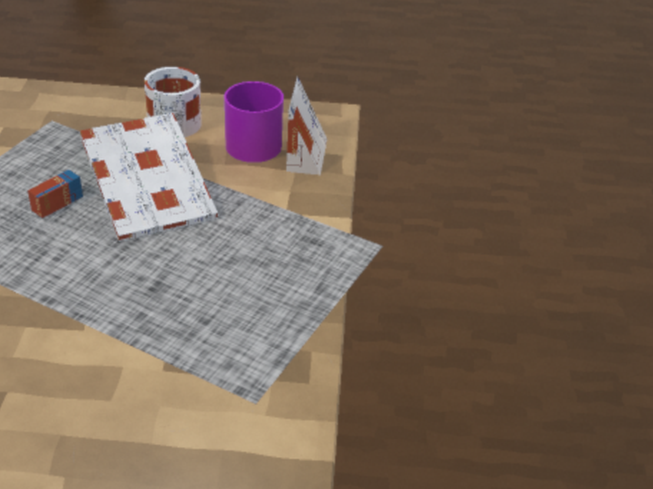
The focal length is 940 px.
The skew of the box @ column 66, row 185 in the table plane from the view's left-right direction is 49°.
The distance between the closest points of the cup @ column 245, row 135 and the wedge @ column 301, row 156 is 0.011 m.
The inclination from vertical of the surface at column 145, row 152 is 76°.
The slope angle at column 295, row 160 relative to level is 90°.
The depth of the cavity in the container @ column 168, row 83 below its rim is 0.050 m.
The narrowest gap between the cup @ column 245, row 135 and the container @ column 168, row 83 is 0.040 m.
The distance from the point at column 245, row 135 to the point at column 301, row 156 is 0.067 m.
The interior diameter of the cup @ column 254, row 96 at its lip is 0.062 m.
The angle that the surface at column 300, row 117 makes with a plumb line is 25°.
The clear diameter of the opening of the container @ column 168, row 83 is 0.056 m.
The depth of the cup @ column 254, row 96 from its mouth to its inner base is 0.062 m.
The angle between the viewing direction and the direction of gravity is 50°.
